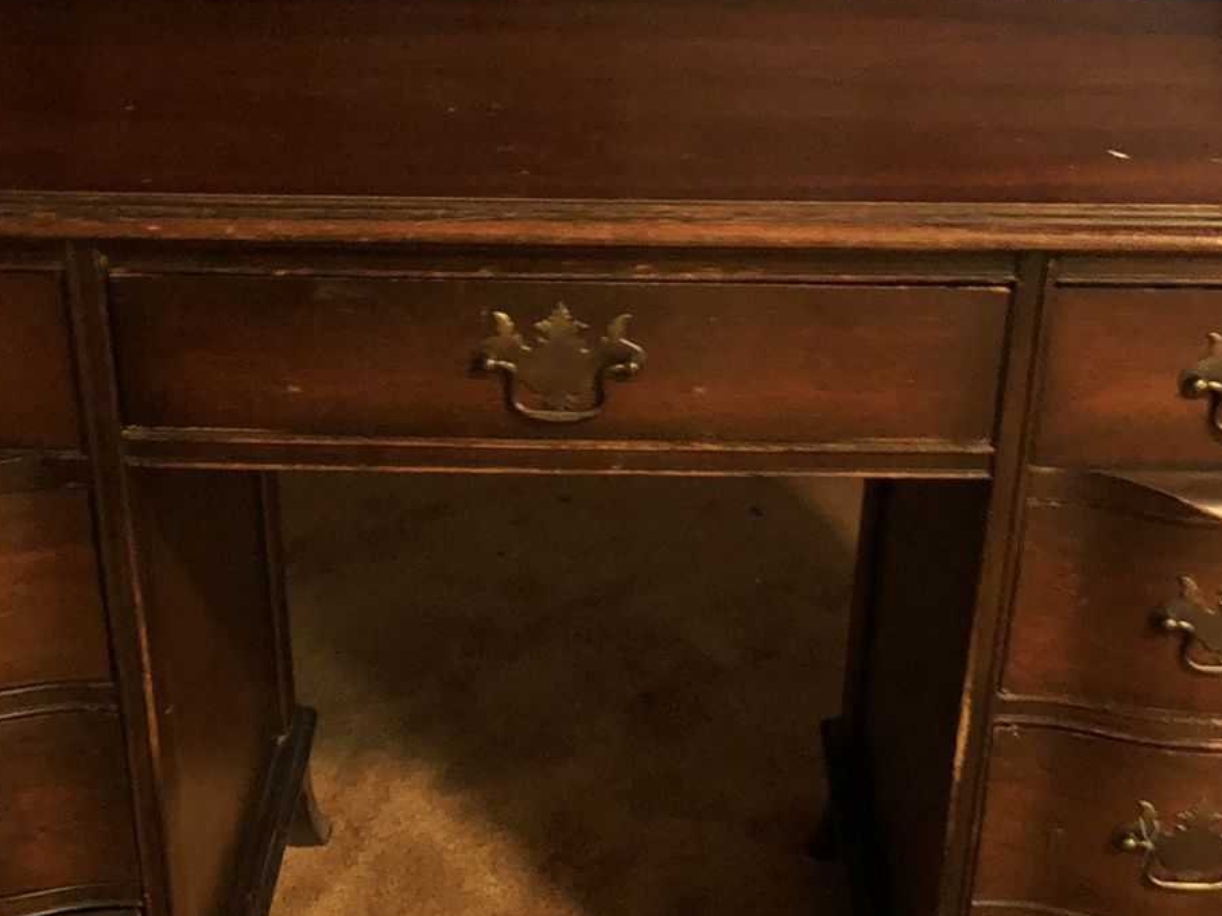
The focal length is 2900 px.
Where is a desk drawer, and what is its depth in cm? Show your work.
Position in the image: (554, 358)
Edge pixels: (120, 350), (997, 365)
Apparent span = √((997 - 120)² + (365 - 350)²) = 877 px
True span ≈ 49.8 cm
Depth = focal length · true span / apparent span = 2900 · 49.8 / 877 = 164.7 cm
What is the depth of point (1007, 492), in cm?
167.8
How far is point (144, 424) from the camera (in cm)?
168.5
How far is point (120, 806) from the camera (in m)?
1.83
